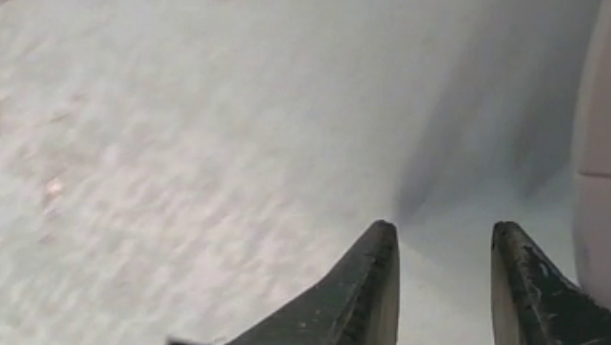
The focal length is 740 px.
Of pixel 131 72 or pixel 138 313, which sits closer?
pixel 131 72

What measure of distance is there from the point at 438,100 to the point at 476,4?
20 mm

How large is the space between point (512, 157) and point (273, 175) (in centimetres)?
4.9

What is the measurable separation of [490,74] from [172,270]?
7.9 centimetres

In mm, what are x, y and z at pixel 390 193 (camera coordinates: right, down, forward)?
(18, 4, 154)

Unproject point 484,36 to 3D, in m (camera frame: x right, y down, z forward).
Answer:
(0.035, -0.026, 0.139)

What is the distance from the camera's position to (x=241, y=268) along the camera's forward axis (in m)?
0.164

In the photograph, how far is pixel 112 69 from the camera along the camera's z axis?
14.9 centimetres

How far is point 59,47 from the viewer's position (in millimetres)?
148

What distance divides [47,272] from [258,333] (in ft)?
0.291

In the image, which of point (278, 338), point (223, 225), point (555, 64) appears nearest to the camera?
point (278, 338)

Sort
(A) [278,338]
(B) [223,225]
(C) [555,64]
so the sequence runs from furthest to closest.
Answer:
(B) [223,225] → (C) [555,64] → (A) [278,338]

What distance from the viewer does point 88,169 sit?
6.21 inches

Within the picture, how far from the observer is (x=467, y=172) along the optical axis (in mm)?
150

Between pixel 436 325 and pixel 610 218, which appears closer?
pixel 610 218

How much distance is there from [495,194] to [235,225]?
5.5cm

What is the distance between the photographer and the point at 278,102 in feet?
0.486

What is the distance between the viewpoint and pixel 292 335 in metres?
0.091

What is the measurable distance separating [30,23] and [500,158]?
0.093m

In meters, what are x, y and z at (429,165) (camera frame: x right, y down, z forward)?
(0.026, -0.001, 0.150)

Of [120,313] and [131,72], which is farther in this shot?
[120,313]

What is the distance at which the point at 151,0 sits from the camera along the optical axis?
14.3 centimetres

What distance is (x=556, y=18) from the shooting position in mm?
136
